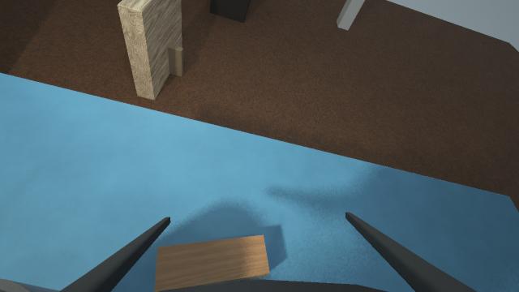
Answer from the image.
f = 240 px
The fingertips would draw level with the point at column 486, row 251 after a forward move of 5 inches.
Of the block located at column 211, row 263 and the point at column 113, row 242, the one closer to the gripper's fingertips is the block located at column 211, row 263.
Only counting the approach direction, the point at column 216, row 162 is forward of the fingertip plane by 5 inches.
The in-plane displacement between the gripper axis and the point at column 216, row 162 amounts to 2 inches left and 1 inch up.
